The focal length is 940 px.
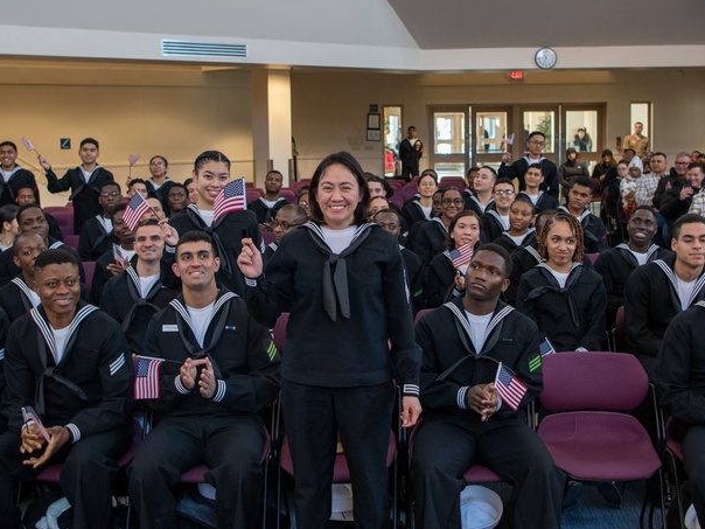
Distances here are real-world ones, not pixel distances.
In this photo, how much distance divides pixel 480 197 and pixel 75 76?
1081cm

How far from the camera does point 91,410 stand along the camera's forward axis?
389cm

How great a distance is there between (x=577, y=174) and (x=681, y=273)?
379 inches

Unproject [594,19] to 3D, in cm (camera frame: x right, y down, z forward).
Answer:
(399, -404, 1555)

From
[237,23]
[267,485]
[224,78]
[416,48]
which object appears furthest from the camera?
[224,78]

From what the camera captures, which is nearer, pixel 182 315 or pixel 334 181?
pixel 334 181

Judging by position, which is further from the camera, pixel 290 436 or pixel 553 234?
pixel 553 234

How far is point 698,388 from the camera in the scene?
157 inches

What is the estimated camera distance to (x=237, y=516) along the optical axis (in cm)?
365

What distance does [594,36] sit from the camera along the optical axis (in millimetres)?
15939

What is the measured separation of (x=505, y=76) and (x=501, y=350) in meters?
17.1

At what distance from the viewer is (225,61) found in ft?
43.3

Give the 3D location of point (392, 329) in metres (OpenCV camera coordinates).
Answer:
(0.15, 0.24, 3.48)

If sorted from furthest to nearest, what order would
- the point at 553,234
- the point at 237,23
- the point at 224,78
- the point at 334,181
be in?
the point at 224,78 > the point at 237,23 > the point at 553,234 > the point at 334,181

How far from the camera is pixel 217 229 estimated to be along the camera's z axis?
17.9 feet

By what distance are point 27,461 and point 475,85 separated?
17.8 meters

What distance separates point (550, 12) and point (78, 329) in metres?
13.0

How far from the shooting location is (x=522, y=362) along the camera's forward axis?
3.92m

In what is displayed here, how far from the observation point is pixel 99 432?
3.87 m

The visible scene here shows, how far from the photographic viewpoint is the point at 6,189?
942 centimetres

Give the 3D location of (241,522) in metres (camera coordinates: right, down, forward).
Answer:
(-0.43, 1.00, 3.65)

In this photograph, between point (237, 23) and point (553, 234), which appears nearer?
point (553, 234)

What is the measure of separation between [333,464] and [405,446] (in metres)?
0.60
